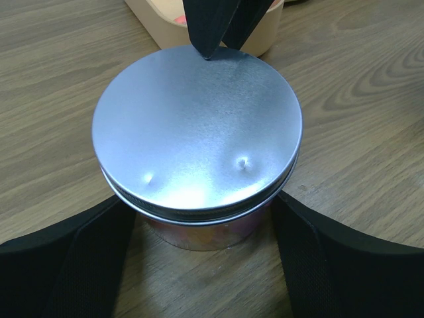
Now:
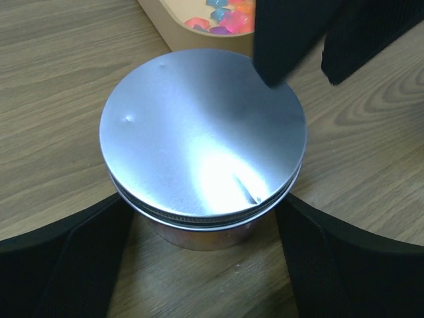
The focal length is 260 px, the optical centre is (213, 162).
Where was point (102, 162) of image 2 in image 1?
[94, 156]
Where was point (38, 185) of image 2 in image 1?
[33, 180]
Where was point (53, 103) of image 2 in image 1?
[47, 103]
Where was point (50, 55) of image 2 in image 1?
[43, 59]
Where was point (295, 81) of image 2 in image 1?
[282, 70]
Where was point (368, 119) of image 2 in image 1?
[355, 103]
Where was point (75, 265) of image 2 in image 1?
on the gripper
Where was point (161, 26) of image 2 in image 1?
[149, 24]
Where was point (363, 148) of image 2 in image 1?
[352, 131]
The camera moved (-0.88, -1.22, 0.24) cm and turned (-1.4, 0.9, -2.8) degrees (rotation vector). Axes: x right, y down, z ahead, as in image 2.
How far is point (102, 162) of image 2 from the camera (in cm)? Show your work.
Same point in image 1: (94, 156)
Lens distortion: small
Without the rotation = (94, 156) rotated by (1.4, -0.9, 2.8) degrees = (89, 144)
Parallax in y = 144 - 162 = -18 px
Pixels from centre = 144 - 162 = -18 px
Depth = (focal length × move down - pixels from centre × move ahead) / parallax = (260 × (-1.22) - (-18) × 0.24) / (-18) = (-317.2 - (-4.32)) / (-18) = -312.88 / (-18) = 17.4 cm
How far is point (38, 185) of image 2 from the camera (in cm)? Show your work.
Same point in image 1: (33, 180)
Lens distortion: small
Without the rotation = (33, 180) rotated by (1.4, -0.9, 2.8) degrees = (27, 165)
Parallax in y = 165 - 185 = -20 px
Pixels from centre = 165 - 162 = 3 px
Depth = (focal length × move down - pixels from centre × move ahead) / parallax = (260 × (-1.22) - 3 × 0.24) / (-20) = (-317.2 - 0.72) / (-20) = -317.92 / (-20) = 15.9 cm
